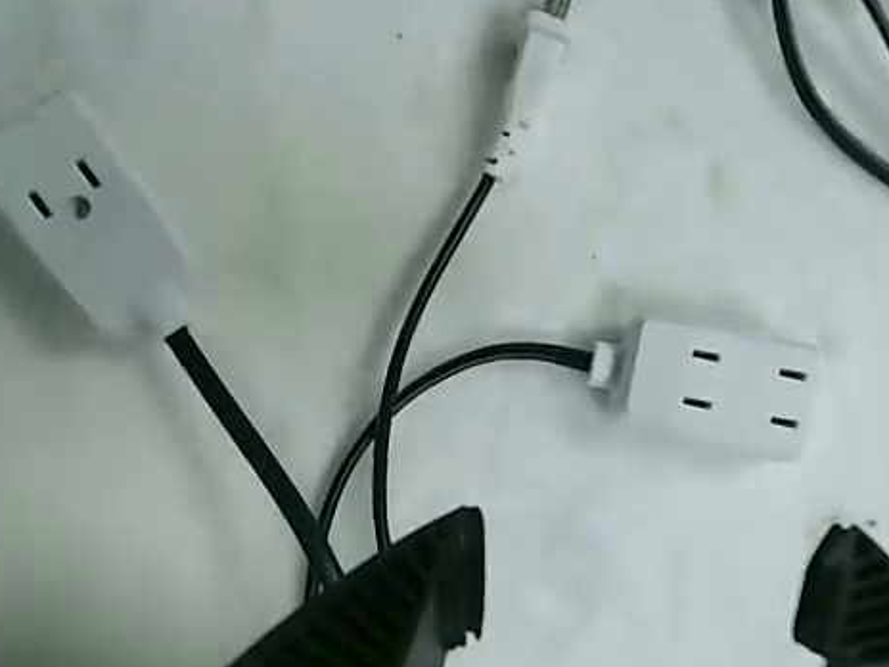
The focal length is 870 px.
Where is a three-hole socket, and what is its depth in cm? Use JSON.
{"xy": [75, 209], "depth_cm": 19.4}
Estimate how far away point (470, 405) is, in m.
0.218
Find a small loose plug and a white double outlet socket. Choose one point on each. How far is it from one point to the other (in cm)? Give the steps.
Small loose plug: at (537, 66), depth ≈ 20.4 cm
White double outlet socket: at (717, 390), depth ≈ 20.7 cm
Difference in the image plane ≈ 8.7 cm
Depth difference = 20.7 - 20.4 = 0.3 cm
Total distance = sqrt(difference in the image plane^2 + depth difference^2) = sqrt(8.7^2 + 0.3^2) = 8.7 cm
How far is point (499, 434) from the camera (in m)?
0.219
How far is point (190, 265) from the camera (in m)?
0.208
